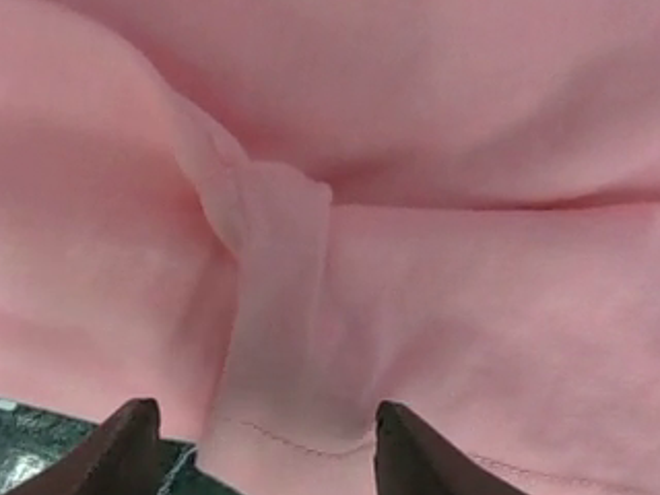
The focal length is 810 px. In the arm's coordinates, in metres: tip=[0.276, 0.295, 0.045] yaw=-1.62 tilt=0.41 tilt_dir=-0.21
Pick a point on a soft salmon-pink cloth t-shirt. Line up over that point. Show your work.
Soft salmon-pink cloth t-shirt: pixel (275, 122)
Going straight down, the gripper lands at: (258, 383)
Error right in the image ≈ 0.005 m
Error up in the image ≈ 0.048 m
Image right, in the arm's axes = (cos(yaw), sin(yaw)) = (cos(-1.62), sin(-1.62)) = (-0.049, -0.999)
Image up, in the arm's axes = (-sin(yaw), cos(yaw)) = (0.999, -0.049)
Move = error right · image right + error up · image up = 0.005 · (-0.049, -0.999) + 0.048 · (0.999, -0.049) = (0.048, -0.007) m
Goal = tip + move = (0.276, 0.295) + (0.048, -0.007) = (0.324, 0.288) m
Length of the move = √(0.048² + (-0.007)²) = 0.049 m
Lined up already (within 0.02 m)? 0.049 ≥ 0.02, so no
